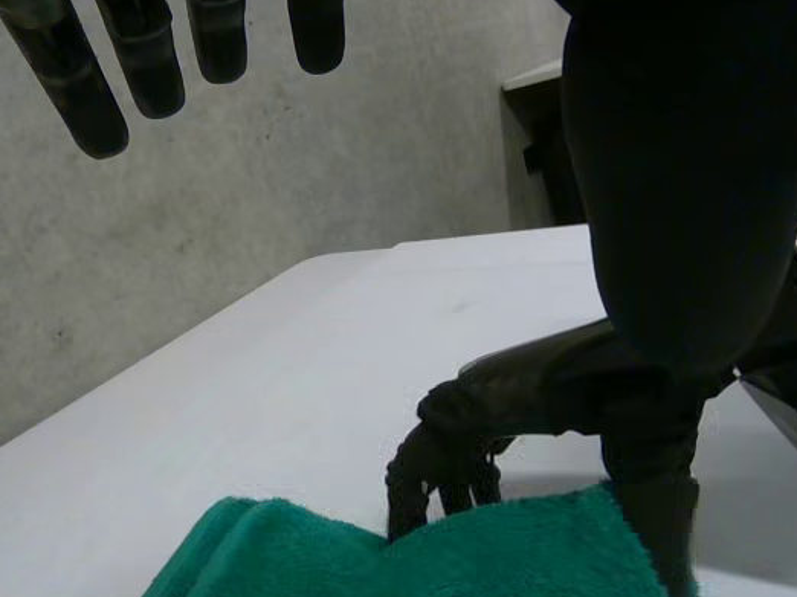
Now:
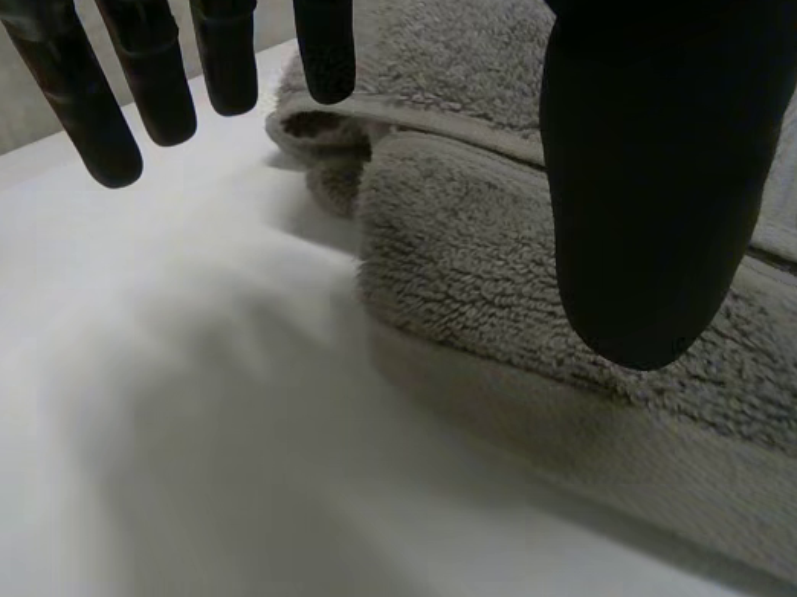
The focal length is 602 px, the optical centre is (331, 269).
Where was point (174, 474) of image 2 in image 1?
out of view
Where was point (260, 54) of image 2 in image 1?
[154, 356]
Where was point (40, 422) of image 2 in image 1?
out of view
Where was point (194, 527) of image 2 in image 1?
out of view
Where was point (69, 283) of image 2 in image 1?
out of view
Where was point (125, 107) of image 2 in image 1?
[20, 439]
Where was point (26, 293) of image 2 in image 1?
out of view
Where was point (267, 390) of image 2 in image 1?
out of view
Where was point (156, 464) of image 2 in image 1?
out of view
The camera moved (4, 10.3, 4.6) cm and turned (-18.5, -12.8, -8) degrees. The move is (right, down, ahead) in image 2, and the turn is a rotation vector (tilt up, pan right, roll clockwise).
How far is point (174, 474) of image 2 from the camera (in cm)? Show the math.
Match in image 1: out of view, so can't triangulate
Estimated depth ≈ 16.7 cm
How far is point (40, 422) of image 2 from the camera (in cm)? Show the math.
Match in image 1: out of view, so can't triangulate
Estimated depth ≈ 19.4 cm
